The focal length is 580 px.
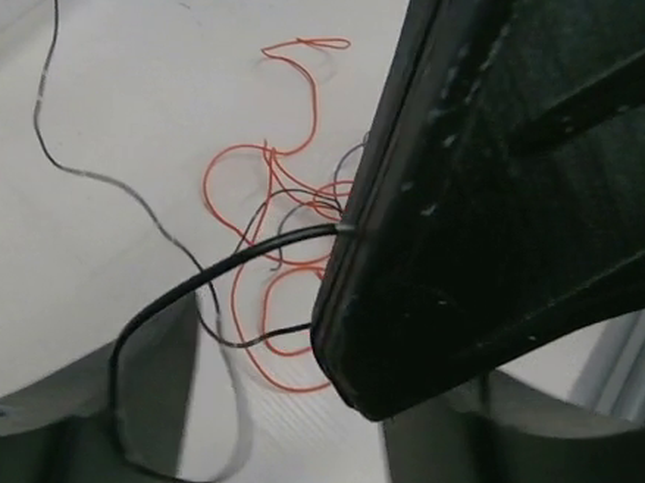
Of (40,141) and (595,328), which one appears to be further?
(595,328)

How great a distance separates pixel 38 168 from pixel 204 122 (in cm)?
11.9

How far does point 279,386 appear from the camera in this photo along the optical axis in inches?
13.21

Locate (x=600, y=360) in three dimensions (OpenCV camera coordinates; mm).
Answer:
(191, 82, 407)

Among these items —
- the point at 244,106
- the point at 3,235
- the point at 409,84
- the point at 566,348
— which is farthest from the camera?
the point at 244,106

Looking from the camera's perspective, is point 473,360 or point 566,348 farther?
point 566,348

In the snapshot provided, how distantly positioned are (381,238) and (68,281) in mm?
310

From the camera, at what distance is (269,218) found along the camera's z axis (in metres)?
0.392

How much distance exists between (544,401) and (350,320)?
33 mm

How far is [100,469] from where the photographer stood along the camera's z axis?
72 mm

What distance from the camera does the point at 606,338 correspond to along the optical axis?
418 mm

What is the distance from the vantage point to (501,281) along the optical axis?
6.7 centimetres

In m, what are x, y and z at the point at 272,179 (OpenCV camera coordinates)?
(-0.036, -0.044, 0.409)

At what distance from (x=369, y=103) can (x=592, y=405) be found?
0.903ft

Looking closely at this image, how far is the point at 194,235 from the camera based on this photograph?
14.56 inches

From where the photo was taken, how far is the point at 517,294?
6.8cm

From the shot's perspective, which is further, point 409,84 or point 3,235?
point 3,235

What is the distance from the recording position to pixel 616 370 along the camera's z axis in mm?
406

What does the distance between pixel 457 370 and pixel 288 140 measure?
1.221 ft

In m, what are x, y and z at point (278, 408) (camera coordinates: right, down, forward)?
(-0.026, 0.096, 0.329)

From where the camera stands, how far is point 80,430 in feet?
0.215

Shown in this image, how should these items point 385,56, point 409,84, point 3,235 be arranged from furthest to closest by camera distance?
point 385,56 > point 3,235 > point 409,84
